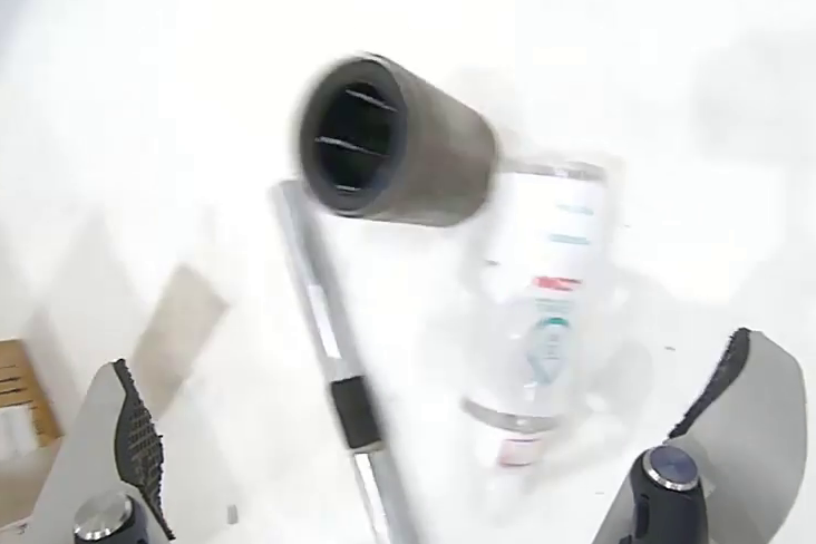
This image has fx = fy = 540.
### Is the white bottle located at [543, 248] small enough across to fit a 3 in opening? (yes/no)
Yes.

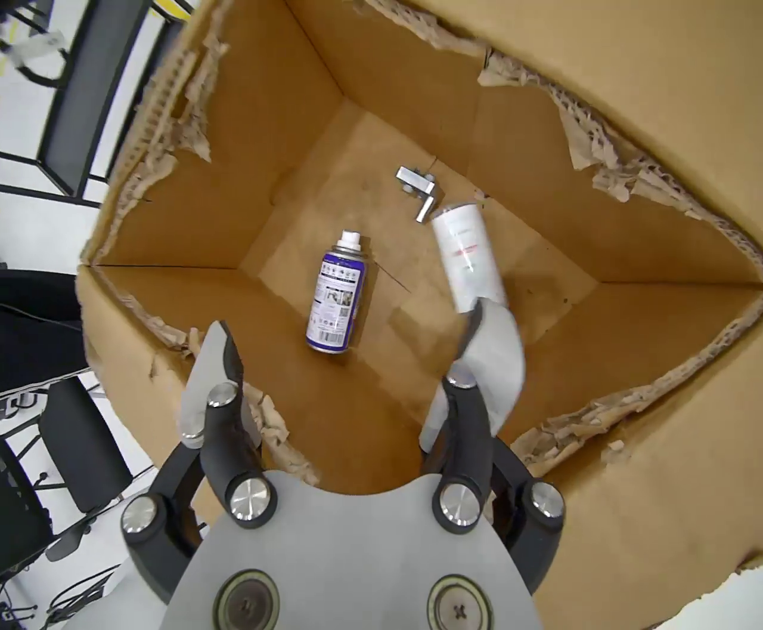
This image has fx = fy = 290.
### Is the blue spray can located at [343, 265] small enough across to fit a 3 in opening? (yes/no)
Yes.

